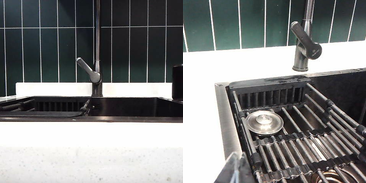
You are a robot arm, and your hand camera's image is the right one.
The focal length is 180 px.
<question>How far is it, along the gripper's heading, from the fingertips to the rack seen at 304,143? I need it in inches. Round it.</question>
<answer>About 8in along the axis.</answer>
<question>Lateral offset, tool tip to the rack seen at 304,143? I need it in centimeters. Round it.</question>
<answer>About 11cm right.</answer>
